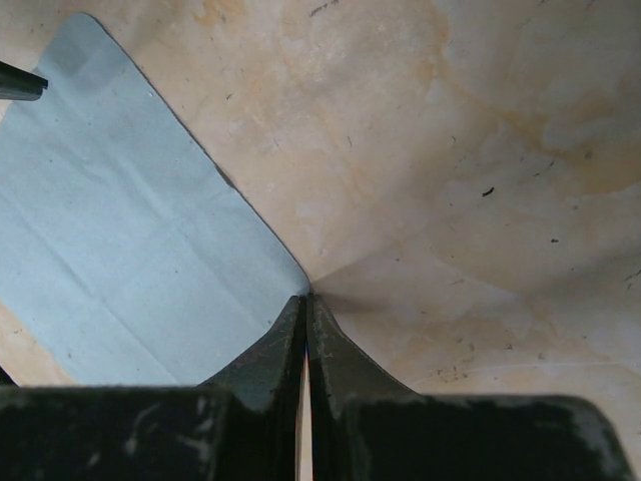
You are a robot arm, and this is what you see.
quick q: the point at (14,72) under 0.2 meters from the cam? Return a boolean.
True
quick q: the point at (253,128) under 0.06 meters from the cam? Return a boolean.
False
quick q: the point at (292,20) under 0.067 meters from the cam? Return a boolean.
False
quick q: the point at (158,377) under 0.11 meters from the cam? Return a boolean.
False
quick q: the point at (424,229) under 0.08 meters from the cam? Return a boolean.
False
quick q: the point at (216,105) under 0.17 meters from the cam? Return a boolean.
True
